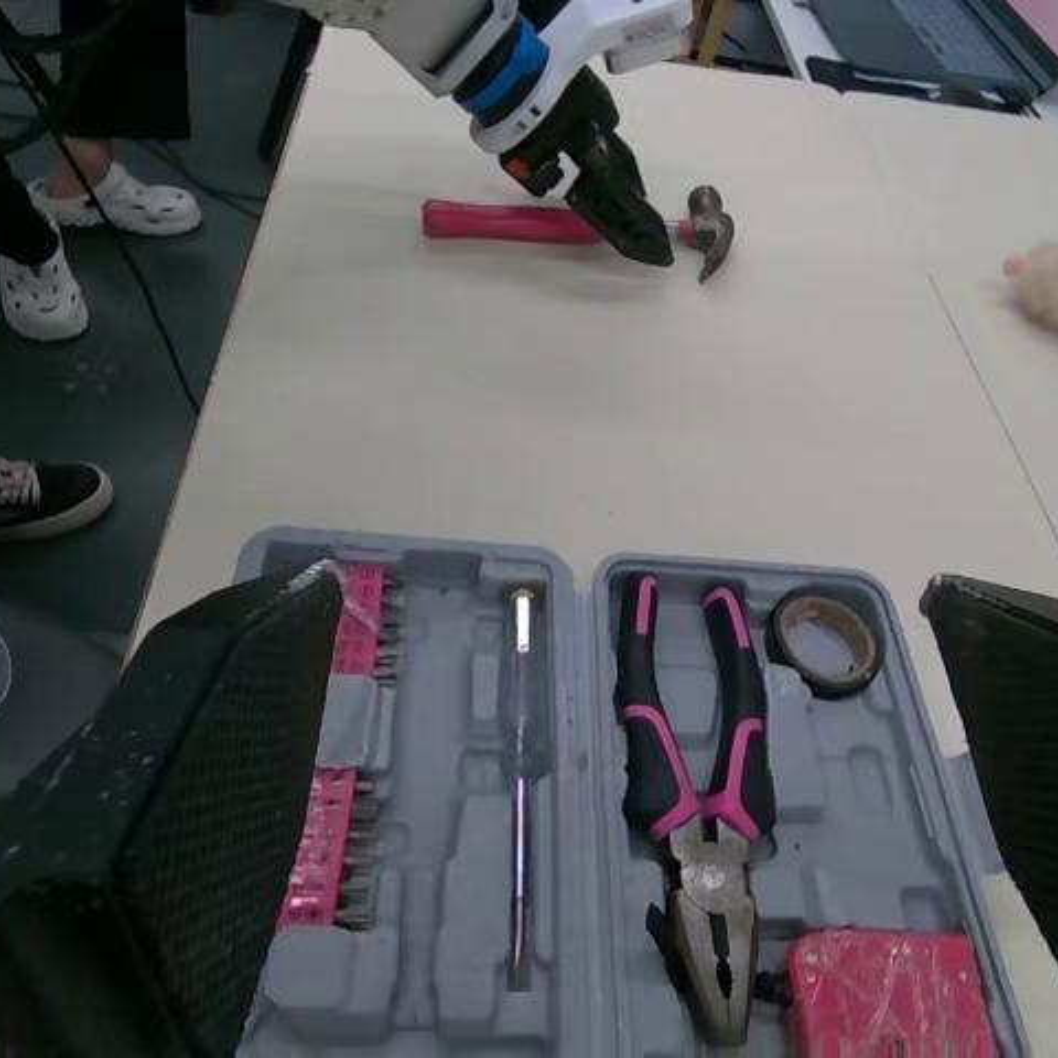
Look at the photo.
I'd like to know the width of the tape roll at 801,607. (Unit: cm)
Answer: 4.3 centimetres
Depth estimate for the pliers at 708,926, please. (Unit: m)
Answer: 0.249 metres
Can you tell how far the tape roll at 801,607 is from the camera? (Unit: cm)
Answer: 33.0 centimetres
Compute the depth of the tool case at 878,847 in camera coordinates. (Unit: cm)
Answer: 28.4 centimetres
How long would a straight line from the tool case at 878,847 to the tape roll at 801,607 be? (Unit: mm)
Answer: 90 millimetres
